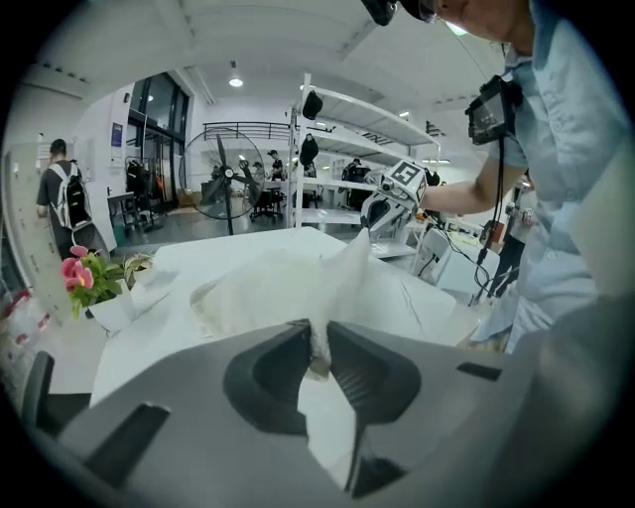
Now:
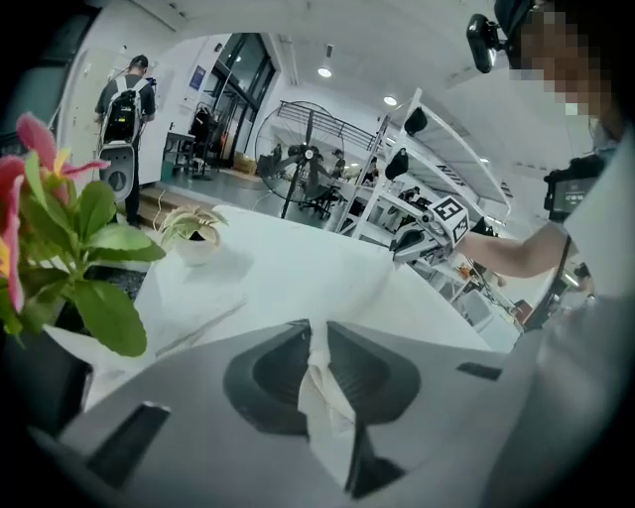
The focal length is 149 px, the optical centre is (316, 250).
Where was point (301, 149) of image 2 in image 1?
[221, 171]
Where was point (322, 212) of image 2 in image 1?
[274, 216]
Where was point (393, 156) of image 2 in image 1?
[301, 144]
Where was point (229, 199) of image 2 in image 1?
[186, 238]
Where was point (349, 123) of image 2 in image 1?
[275, 122]
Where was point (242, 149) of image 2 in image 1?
[182, 184]
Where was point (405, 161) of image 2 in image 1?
[313, 145]
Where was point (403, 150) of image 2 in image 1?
[309, 135]
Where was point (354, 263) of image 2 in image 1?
[257, 249]
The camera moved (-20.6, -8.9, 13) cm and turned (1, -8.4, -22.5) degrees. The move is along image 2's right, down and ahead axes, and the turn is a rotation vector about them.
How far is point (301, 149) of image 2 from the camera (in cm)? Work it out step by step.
Same point in image 1: (221, 171)
Lens distortion: too large to triangulate
Estimated depth ≈ 99.7 cm
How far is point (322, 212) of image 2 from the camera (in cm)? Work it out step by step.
Same point in image 1: (274, 216)
Lens distortion: small
With the camera's turn undone = (274, 216) rotated by (-1, 8.4, 22.5) degrees = (311, 210)
Shift in x = 311 − 322 = -11 px
Pixels from centre = 311 − 316 = -5 px
Depth = (focal length × move right − pixels from centre × move ahead) ÷ shift = (149 × (-20.6) − (-5) × 13) ÷ (-11) = (-3069.4 − (-65)) ÷ (-11) = -3004.4 ÷ (-11) = 273.1 cm
